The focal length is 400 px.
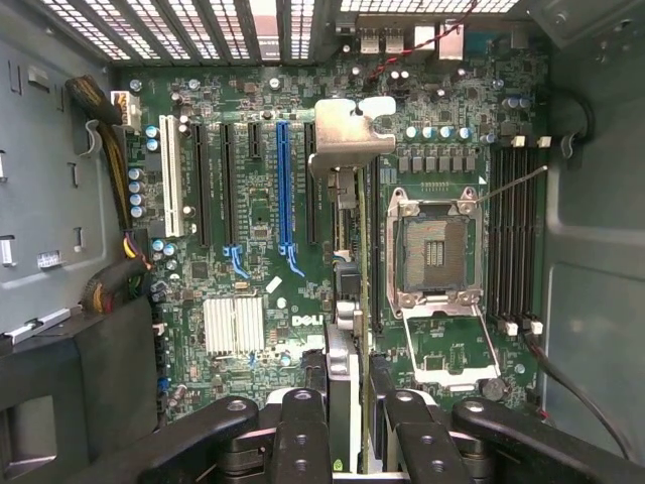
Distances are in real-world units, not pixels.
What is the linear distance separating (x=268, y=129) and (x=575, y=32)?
20.5 cm

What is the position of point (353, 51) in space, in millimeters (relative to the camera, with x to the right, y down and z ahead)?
(23, -142, 287)

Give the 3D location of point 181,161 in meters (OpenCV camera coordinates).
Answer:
(-0.102, -0.063, 0.291)

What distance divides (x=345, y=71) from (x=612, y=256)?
0.221 m

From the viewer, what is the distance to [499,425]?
3.60 inches

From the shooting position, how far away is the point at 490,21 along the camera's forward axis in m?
0.270

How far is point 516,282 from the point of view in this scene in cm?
31.6

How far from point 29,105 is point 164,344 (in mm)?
183

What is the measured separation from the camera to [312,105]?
29.4 centimetres

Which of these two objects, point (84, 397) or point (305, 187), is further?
point (305, 187)

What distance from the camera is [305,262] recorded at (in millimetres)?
306

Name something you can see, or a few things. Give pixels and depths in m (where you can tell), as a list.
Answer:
- open CPU socket (433, 252): 0.310 m
- green motherboard (252, 252): 0.302 m
- gpu (346, 333)

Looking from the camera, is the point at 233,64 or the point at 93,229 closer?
the point at 93,229

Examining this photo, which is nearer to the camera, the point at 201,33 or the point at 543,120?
the point at 201,33

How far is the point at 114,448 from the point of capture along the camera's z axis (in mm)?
219

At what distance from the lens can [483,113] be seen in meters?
0.303

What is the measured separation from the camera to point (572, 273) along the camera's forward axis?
289 mm

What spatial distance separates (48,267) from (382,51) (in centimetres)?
25.3
